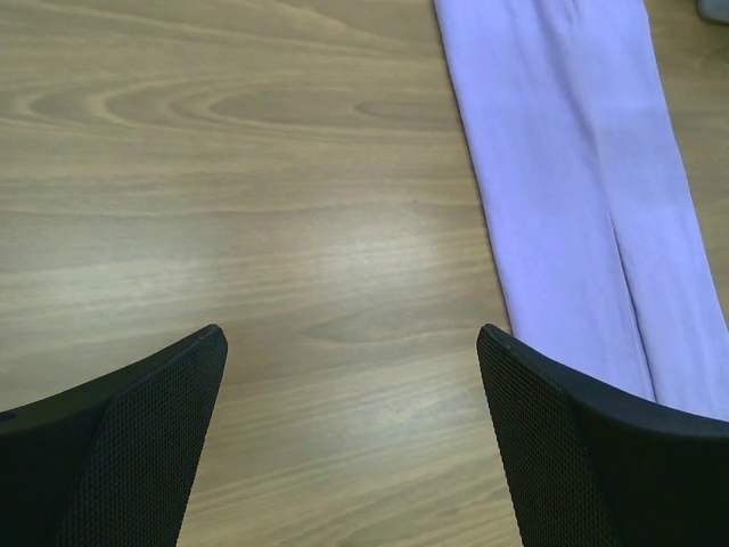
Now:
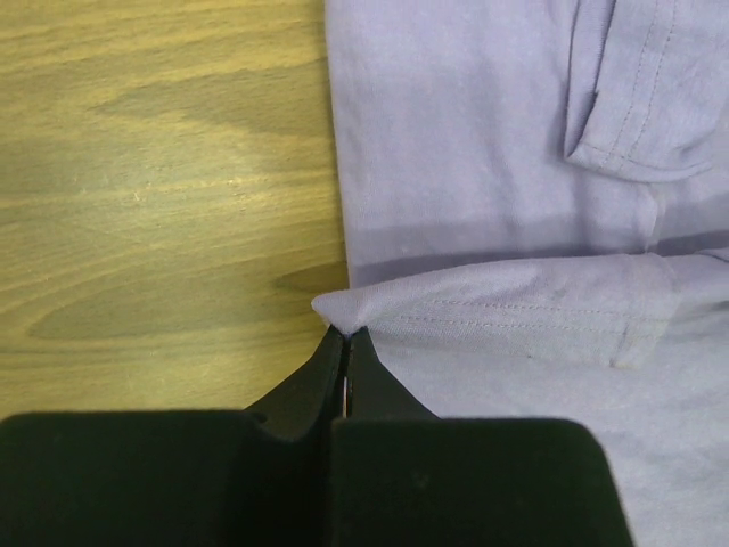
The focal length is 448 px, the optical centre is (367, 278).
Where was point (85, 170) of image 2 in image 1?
[261, 25]
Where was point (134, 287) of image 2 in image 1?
[278, 92]
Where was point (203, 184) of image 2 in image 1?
[322, 45]
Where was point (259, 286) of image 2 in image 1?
[347, 106]
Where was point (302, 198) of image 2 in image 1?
[372, 64]
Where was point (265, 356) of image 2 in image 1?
[348, 148]
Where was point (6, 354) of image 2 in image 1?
[194, 118]
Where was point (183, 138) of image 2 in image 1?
[314, 21]
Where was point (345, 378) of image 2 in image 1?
on the gripper
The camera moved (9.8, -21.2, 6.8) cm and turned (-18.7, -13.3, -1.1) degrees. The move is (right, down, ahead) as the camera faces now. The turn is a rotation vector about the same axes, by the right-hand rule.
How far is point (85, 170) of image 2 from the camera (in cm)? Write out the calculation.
Match in image 1: (261, 25)
Lens distortion: small
Corrected for the turn = (261, 25) rotated by (18.7, 13.3, 1.1) degrees = (360, -210)
Shift in y = -210 - 170 = -380 px
Pixels from centre = -210 - 278 = -488 px
Depth = (focal length · move down - pixels from centre · move ahead) / shift = (448 · (-21.2) - (-488) · 6.8) / (-380) = (-9497.6 - (-3318.4)) / (-380) = -6179.2 / (-380) = 16.3 cm
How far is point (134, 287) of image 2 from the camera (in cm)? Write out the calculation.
Match in image 1: (278, 92)
Lens distortion: small
Corrected for the turn = (278, 92) rotated by (18.7, 13.3, 1.1) degrees = (382, -110)
Shift in y = -110 - 287 = -397 px
Pixels from centre = -110 - 278 = -388 px
Depth = (focal length · move down - pixels from centre · move ahead) / shift = (448 · (-21.2) - (-388) · 6.8) / (-397) = (-9497.6 - (-2638.4)) / (-397) = -6859.2 / (-397) = 17.3 cm
